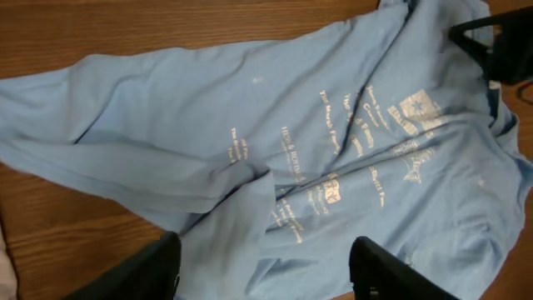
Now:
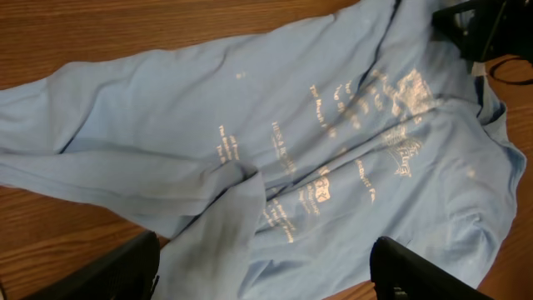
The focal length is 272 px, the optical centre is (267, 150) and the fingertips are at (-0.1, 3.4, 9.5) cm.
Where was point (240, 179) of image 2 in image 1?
[251, 178]
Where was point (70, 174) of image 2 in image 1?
[83, 165]
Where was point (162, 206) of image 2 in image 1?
[171, 202]
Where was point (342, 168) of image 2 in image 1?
[352, 173]
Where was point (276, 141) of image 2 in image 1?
[286, 145]
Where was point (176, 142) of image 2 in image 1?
[187, 141]
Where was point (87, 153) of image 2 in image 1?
[100, 146]
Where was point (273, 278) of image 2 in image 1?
[280, 276]
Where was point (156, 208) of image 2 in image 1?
[165, 204]
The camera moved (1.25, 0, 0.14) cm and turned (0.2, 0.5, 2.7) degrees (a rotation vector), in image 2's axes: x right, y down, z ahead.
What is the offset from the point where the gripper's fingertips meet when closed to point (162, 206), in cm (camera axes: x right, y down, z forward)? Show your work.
Same point in image 1: (171, 202)
Lens distortion: small
Without the rotation = (171, 202) rotated by (-0.2, -0.5, -2.7) degrees = (171, 208)
Shift in x = 171 - 162 = 9 px, too small to triangulate
Estimated depth ≈ 28.6 cm
Right of the camera = (x - centre x) × depth / focal length = (162 - 267) × 28.6 / 272 = -11.0 cm
Down from the camera = (y - centre y) × depth / focal length = (206 - 150) × 28.6 / 272 = 5.9 cm
Offset = (right, down, depth) - fingertips = (-11.0, 5.9, 28.6) - (-0.1, 3.4, 9.5) = (-10.9, 2.5, 19.1) cm
Would the fingertips close on that exact spot? no
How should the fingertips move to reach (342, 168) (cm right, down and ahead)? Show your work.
Same point in image 1: (352, 173)
Lens distortion: small
Without the rotation = (352, 173) rotated by (-0.2, -0.5, -2.7) degrees = (350, 170)
Shift in x = 350 - 342 = 8 px, too small to triangulate
Estimated depth ≈ 34.6 cm
Right of the camera = (x - centre x) × depth / focal length = (342 - 267) × 34.6 / 272 = 9.5 cm
Down from the camera = (y - centre y) × depth / focal length = (168 - 150) × 34.6 / 272 = 2.3 cm
Offset = (right, down, depth) - fingertips = (9.5, 2.3, 34.6) - (-0.1, 3.4, 9.5) = (9.6, -1.1, 25.1) cm
Would the fingertips close on that exact spot? no
